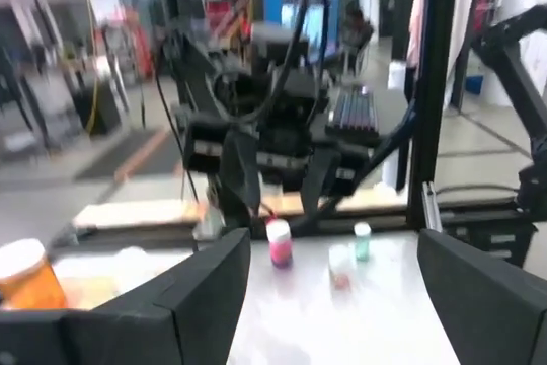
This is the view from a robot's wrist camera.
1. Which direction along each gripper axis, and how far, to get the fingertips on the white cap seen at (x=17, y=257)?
27.8 cm left, then 10.9 cm down, then 16.2 cm forward
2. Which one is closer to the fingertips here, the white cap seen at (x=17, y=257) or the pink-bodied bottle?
the white cap
